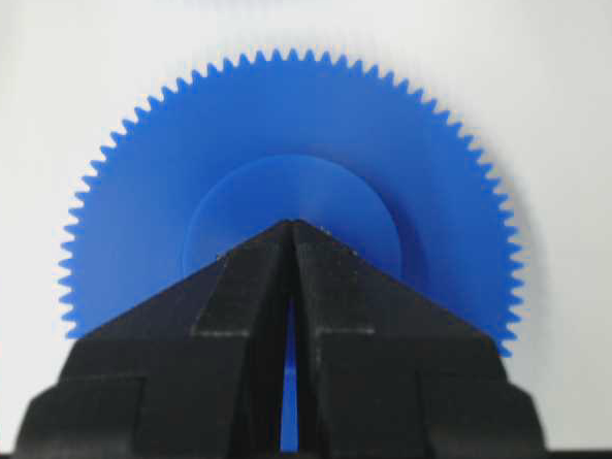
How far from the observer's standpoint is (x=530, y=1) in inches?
7.52

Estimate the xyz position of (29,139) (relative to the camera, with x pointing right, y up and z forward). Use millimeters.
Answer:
(-80, 26, 192)

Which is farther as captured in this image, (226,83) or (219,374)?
(226,83)

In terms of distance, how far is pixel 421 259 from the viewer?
0.169m

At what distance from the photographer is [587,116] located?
0.621ft

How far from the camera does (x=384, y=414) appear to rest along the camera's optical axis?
0.067m

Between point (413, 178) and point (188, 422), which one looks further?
point (413, 178)

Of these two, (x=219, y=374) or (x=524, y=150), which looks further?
(x=524, y=150)

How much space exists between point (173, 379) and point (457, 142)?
0.382 ft

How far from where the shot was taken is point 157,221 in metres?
0.171

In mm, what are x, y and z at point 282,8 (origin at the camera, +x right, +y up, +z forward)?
(-7, 63, 193)

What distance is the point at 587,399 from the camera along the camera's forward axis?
0.185 meters

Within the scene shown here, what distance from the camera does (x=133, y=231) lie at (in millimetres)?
172

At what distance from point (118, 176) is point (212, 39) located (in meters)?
0.051

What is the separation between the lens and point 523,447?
0.062 m

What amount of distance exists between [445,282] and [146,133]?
8.5 centimetres

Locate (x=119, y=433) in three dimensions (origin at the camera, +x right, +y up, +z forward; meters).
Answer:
(-0.017, -0.019, 0.062)

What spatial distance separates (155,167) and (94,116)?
35 millimetres

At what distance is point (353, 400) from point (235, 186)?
0.345 feet

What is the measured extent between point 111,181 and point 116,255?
0.019m

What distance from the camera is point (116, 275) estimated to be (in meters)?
0.172
